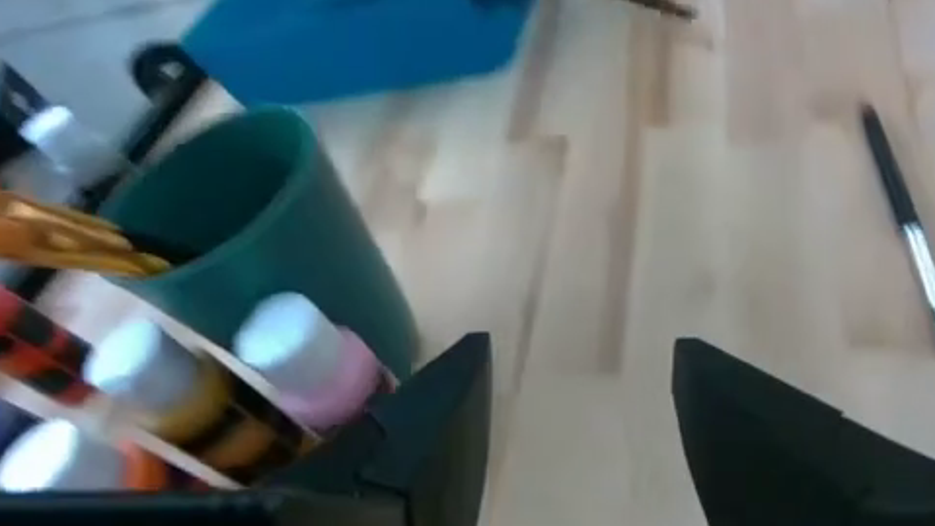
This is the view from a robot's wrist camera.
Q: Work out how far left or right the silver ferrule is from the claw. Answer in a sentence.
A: The off-center distance of the silver ferrule from the gripper centerline is 15.0 centimeters to the right.
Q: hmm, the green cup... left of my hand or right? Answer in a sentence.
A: The lateral correction needed for the green cup is to the left.
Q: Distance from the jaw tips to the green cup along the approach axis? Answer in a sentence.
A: The forward distance from the fingertips along the tool axis to the green cup is 15.4 centimeters.
